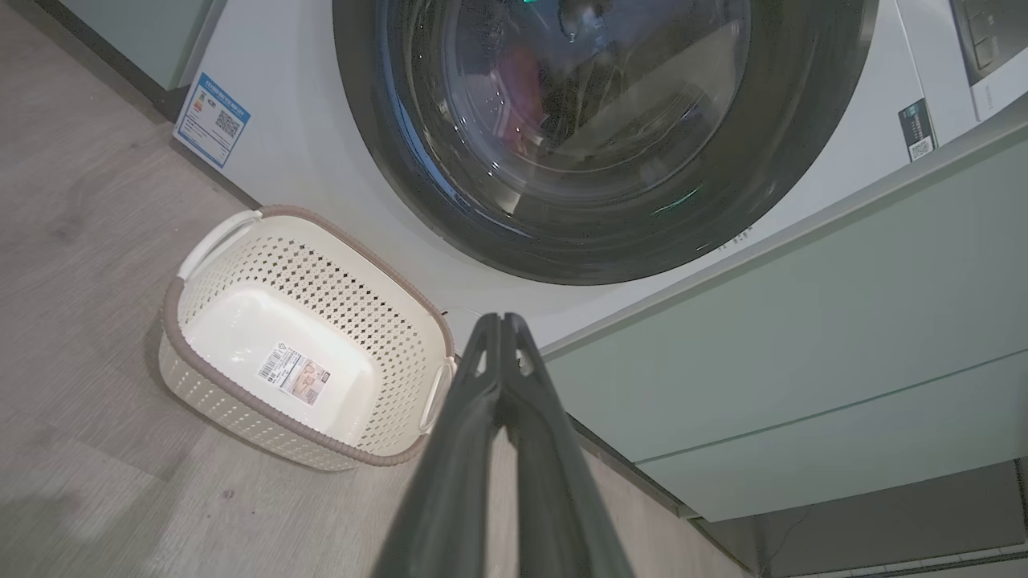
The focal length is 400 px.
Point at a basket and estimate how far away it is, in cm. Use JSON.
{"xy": [308, 343], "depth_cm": 54.4}
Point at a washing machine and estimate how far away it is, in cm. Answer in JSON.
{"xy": [565, 151], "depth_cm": 46.9}
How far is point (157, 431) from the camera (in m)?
0.39
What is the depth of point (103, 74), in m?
0.52
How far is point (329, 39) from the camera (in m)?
0.40
